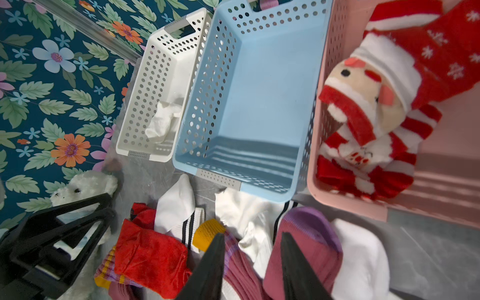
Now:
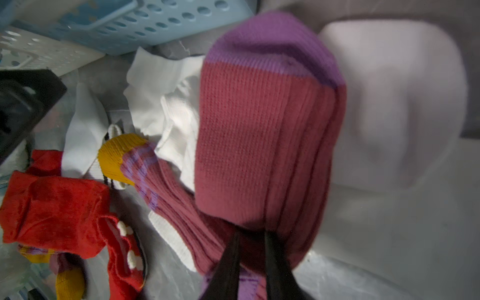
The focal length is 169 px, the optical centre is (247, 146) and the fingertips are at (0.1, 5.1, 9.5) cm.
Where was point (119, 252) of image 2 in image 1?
out of view
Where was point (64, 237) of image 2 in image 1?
[150, 277]
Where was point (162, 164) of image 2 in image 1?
[241, 253]
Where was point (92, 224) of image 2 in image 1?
[178, 275]
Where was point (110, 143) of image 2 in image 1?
[204, 227]
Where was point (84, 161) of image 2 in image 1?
[171, 223]
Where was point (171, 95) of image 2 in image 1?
[256, 223]
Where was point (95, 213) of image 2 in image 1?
[181, 267]
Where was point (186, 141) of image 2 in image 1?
[260, 247]
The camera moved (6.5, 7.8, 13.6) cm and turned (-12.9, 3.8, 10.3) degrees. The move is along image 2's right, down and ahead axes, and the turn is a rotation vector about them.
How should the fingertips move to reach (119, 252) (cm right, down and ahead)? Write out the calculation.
In image 1: out of view, so can't triangulate
Estimated depth ≈ 17.3 cm
Right of the camera ≈ -13.2 cm
Down from the camera ≈ 10.3 cm
Offset = (right, down, depth) − fingertips = (-13.2, 10.3, 17.3) − (0.1, 5.1, 9.5) = (-13.3, 5.2, 7.8) cm
Would the fingertips close on that exact spot? no
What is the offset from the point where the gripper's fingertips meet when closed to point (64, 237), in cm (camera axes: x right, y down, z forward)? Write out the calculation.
In image 1: (150, 277)
Lens distortion: small
Corrected for the turn = (150, 277) rotated by (12.9, -3.8, -10.3) degrees = (169, 241)
Parallax in x = 169 − 64 = 105 px
Pixels from centre = 169 − 247 = -78 px
Depth = (focal length × move right − pixels from centre × move ahead) ÷ parallax = (169 × 6.5 − (-78) × 13.6) ÷ 105 = (1098.5 − (-1060.8)) ÷ 105 = 2159.3 ÷ 105 = 20.6 cm
Right of the camera ≈ -22.4 cm
Down from the camera ≈ 10.4 cm
Offset = (right, down, depth) − fingertips = (-22.4, 10.4, 20.6) − (0.1, 5.1, 9.5) = (-22.5, 5.3, 11.1) cm
Would the fingertips close on that exact spot? no
